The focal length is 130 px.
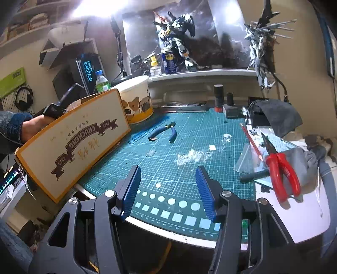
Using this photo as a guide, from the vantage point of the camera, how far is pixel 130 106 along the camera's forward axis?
437mm

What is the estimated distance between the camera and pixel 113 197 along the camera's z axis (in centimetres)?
7.0

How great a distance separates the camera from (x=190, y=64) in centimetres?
43.0

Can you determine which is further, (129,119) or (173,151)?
(129,119)

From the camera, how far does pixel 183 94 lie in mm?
546

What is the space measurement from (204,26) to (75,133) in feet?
2.065

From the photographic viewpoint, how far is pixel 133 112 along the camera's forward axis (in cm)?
45.2

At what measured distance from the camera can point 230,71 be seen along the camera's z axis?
36.6cm

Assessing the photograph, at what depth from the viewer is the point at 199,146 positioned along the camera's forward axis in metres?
0.297

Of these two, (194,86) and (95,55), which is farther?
(95,55)

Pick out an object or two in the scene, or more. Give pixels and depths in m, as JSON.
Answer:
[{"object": "table", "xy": [189, 134], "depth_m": 0.346}]

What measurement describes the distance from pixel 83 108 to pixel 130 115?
203 millimetres

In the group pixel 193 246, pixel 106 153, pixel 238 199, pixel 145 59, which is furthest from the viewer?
pixel 145 59

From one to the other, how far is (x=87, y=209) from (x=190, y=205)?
6.21 inches

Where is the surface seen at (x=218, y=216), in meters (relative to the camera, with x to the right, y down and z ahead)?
(0.030, 0.048, 0.061)

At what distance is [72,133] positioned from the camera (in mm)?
246

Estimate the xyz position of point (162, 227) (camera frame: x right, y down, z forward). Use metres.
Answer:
(-0.007, 0.133, 0.154)
